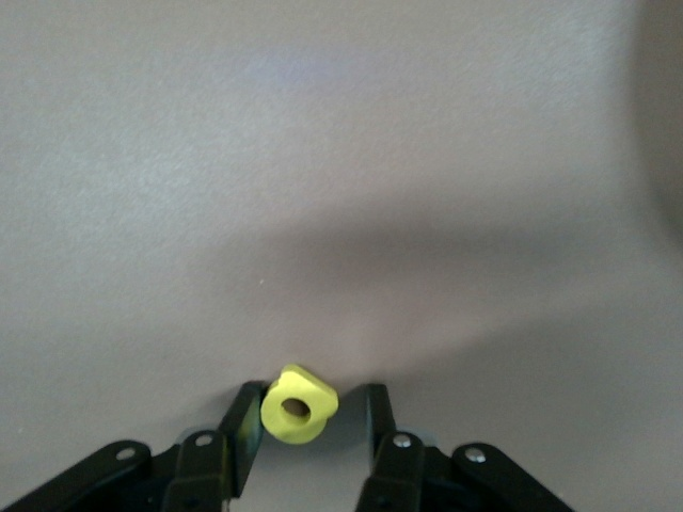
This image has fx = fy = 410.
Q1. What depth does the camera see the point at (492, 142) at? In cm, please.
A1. 14.7 centimetres

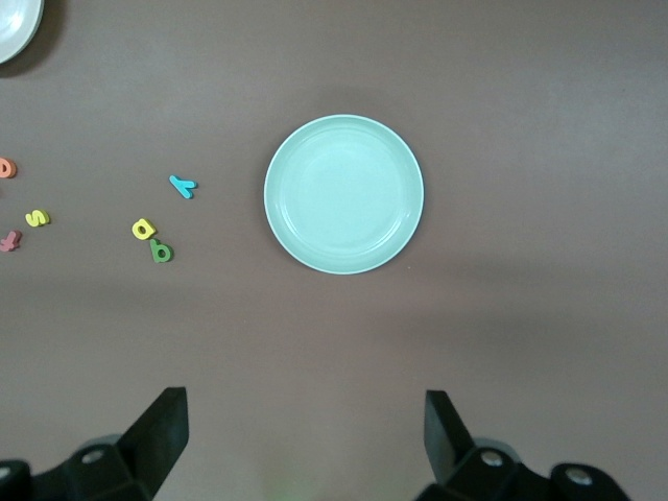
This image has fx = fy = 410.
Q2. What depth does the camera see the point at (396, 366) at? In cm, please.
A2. 58.2 centimetres

